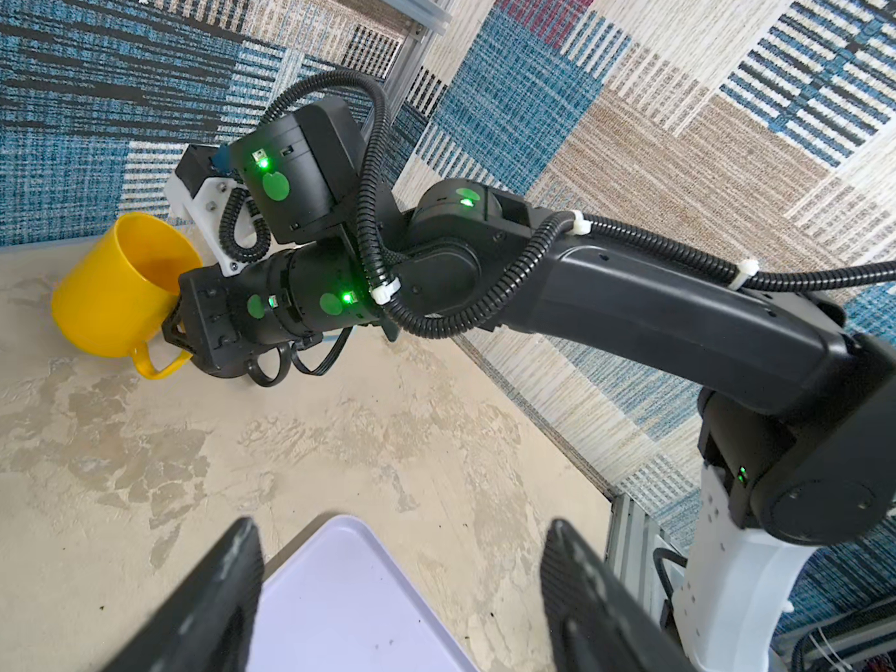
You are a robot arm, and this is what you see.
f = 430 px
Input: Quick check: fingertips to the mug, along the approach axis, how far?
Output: 23 cm
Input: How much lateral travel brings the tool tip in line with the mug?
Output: left by 22 cm
